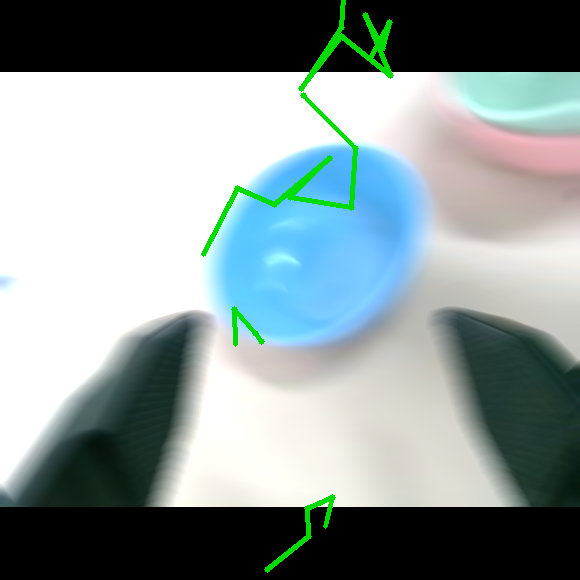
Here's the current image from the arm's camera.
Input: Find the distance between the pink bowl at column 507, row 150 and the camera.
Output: 18.2 centimeters.
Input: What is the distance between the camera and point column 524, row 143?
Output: 16.9 centimeters.
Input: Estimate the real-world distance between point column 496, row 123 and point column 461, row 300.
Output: 9.3 centimeters.
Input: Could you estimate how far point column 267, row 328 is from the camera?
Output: 21.6 centimeters.
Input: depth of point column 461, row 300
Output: 20.2 centimeters.
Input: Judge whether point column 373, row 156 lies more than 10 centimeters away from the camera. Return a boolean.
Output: True
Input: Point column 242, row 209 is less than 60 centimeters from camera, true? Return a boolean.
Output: True
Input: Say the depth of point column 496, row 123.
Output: 17.5 centimeters.
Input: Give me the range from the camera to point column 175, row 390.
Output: 8.1 centimeters.
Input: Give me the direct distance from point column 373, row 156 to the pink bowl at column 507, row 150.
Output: 6.9 centimeters.
